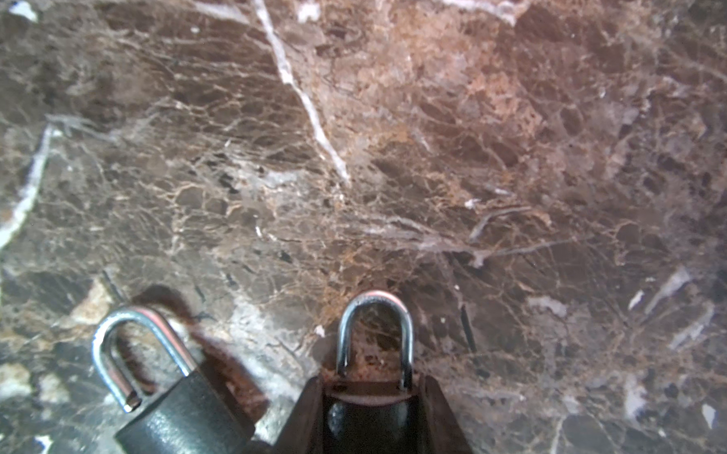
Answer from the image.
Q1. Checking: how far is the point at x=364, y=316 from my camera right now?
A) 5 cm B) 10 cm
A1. B

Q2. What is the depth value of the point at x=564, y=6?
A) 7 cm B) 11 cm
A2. B

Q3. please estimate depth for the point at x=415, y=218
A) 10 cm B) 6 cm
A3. A

